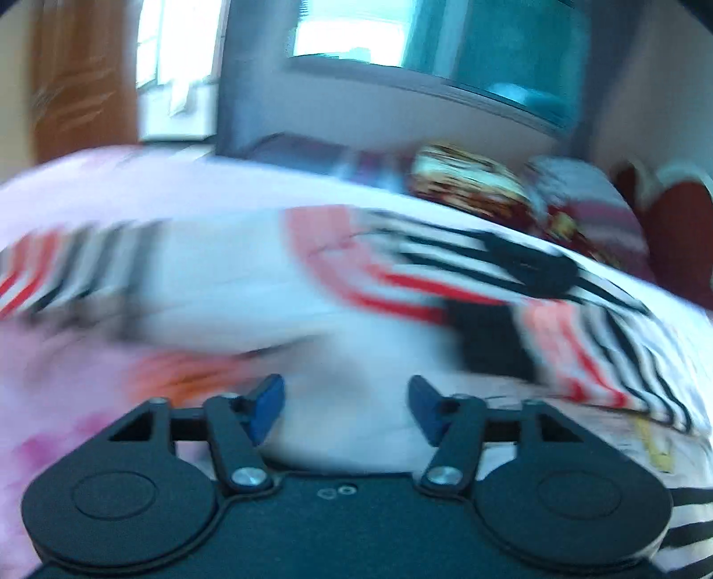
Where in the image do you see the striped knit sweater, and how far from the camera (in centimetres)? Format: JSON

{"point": [513, 285], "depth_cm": 30.5}

